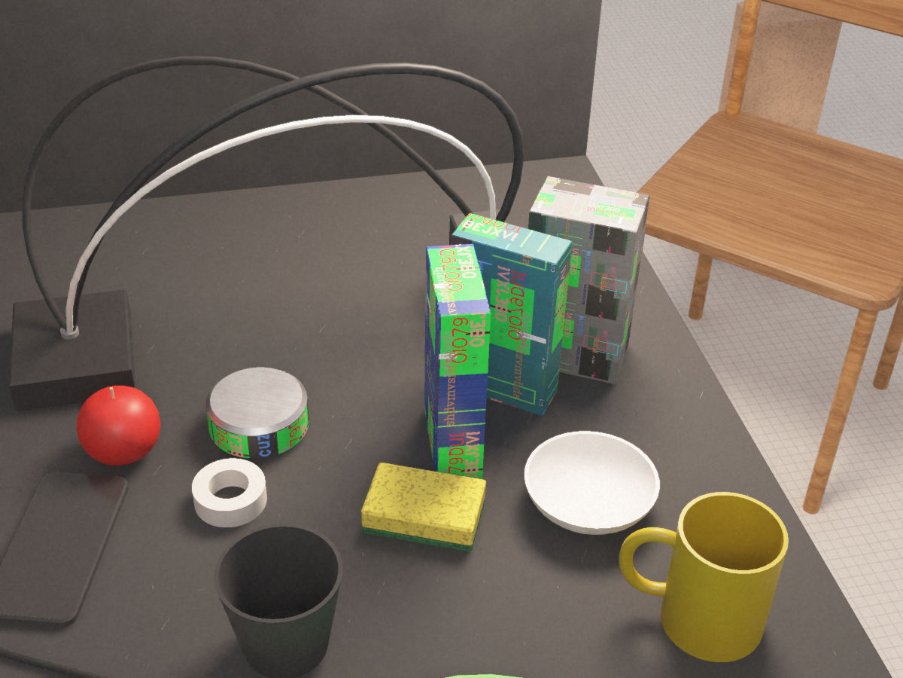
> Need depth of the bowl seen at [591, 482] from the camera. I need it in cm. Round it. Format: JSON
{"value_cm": 102}
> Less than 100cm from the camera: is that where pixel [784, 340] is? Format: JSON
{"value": false}
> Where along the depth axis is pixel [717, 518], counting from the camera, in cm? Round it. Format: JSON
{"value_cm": 90}
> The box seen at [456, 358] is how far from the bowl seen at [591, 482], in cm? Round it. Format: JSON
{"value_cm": 17}
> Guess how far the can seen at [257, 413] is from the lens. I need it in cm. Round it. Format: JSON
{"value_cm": 103}
